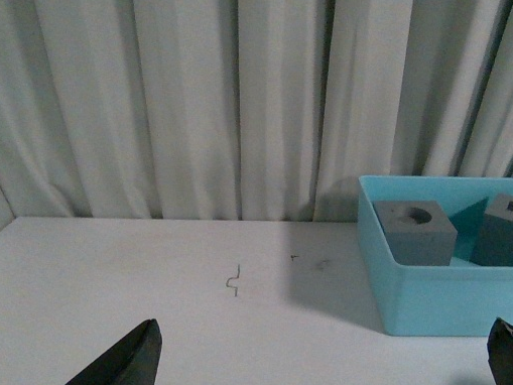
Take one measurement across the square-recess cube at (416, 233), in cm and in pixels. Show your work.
Actual size ≈ 8.7 cm
Edges: (384, 233), (456, 233)
Apparent size = 456 - 384 = 72 px
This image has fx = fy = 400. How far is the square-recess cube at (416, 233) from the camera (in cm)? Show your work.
Distance from the camera = focal length * actual size / apparent size = 400 * 8.7 / 72 = 48.3 cm
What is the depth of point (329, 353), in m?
0.437
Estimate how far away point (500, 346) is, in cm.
9.5
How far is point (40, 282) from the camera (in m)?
0.533
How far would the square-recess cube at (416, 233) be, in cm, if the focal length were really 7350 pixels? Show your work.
Distance from the camera = focal length * actual size / apparent size = 7350 * 8.7 / 72 = 888.1 cm
